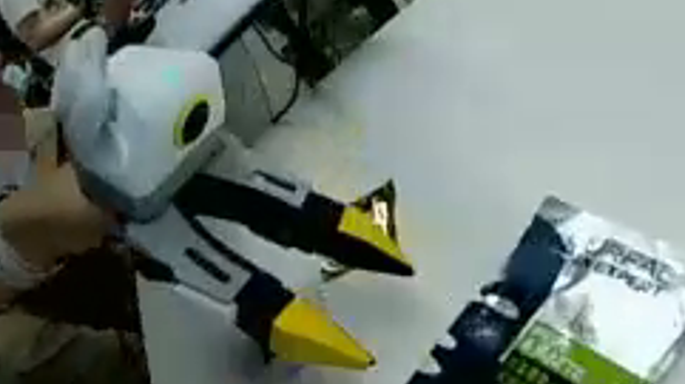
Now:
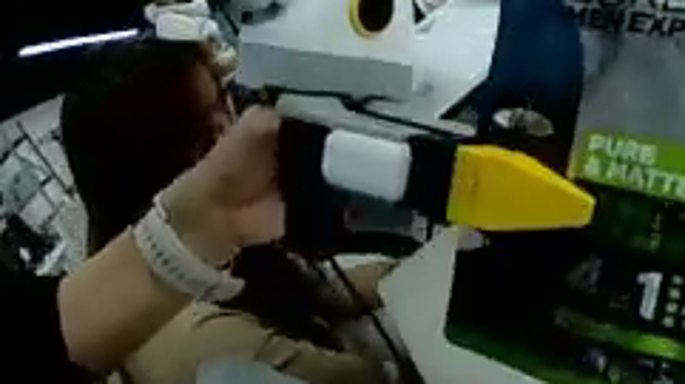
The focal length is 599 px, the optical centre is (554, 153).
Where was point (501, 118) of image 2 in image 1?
moved
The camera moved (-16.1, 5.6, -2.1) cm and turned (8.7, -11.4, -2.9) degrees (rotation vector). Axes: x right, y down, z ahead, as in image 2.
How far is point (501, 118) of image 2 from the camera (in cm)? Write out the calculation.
Match in image 1: it moved, so can't triangulate
Estimated depth ≈ 21.8 cm
